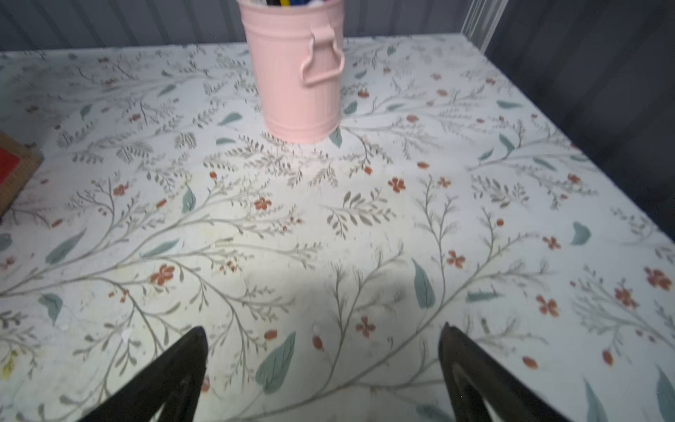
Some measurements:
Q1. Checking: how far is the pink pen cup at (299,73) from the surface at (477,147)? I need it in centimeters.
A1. That's roughly 21.1 centimeters.

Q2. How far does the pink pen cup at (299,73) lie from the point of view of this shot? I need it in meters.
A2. It's about 0.196 meters away.

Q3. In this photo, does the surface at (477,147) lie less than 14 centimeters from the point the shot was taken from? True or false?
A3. false

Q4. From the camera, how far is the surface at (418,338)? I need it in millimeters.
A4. It's about 156 millimeters away.

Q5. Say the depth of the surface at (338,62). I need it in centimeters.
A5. Approximately 21.2 centimeters.

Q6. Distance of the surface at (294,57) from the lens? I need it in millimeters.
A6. Estimated at 190 millimeters.

